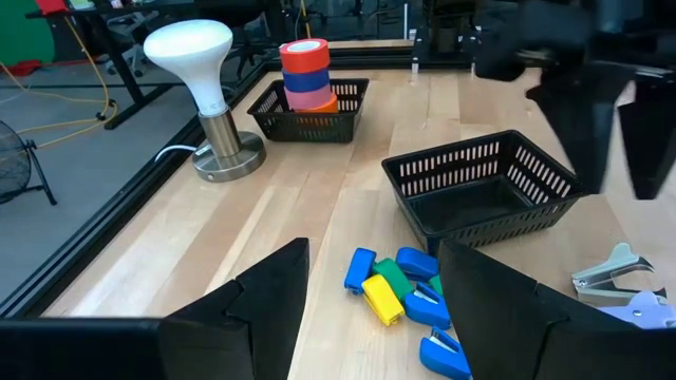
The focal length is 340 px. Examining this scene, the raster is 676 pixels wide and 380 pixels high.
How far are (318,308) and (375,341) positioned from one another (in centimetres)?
5.7

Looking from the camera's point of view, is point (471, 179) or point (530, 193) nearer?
point (530, 193)

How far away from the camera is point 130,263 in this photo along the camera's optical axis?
1.194ft

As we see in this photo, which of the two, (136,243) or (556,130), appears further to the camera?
(136,243)

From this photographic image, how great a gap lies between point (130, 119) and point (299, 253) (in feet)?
10.90

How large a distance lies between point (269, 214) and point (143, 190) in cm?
18.2

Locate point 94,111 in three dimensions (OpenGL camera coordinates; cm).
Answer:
(-222.9, 75.2, -306.0)

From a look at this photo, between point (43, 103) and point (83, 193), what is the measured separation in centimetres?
205.4

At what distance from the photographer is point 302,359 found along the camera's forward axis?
0.27m

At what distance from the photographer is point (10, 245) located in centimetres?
179.1

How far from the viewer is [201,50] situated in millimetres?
362

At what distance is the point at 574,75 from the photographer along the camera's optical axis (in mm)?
213

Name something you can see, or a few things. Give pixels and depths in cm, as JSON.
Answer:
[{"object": "empty black basket", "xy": [481, 195], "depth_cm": 38.0}, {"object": "tape", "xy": [307, 78], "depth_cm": 44.4}]

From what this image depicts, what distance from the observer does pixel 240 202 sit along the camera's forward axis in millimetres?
420

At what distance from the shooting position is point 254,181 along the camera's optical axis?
449 millimetres

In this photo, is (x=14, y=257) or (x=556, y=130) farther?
(x=14, y=257)

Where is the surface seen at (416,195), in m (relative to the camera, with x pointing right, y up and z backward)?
(0.086, -0.002, -0.388)

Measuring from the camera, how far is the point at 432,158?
0.36 m
